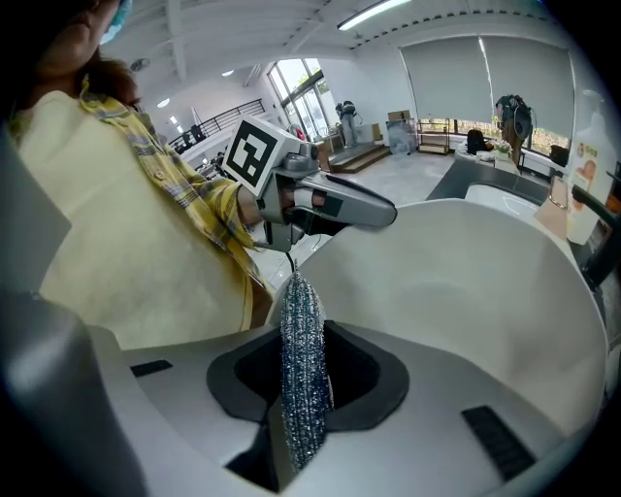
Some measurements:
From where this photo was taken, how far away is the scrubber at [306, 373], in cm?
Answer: About 7 cm.
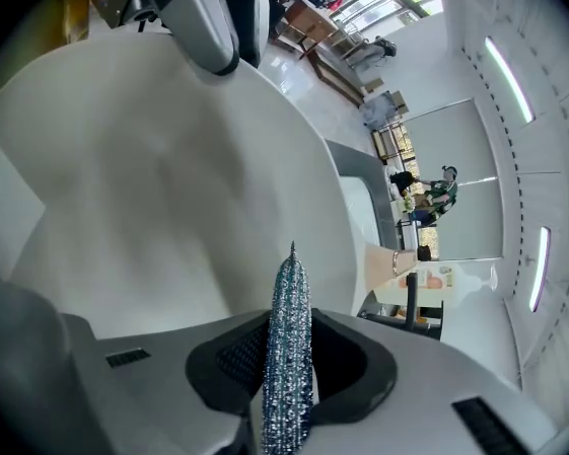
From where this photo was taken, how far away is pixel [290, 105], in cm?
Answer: About 10 cm.
